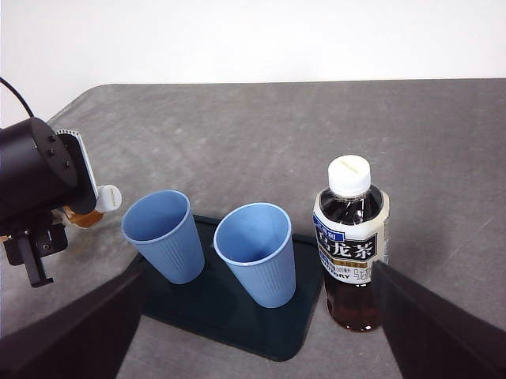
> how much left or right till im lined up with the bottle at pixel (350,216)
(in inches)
Right: 2.7 in.
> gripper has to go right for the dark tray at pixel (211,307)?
No.
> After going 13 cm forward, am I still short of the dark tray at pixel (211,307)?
Yes.
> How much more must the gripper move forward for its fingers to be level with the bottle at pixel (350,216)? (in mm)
Roughly 138 mm.
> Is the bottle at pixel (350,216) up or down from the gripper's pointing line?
Down.
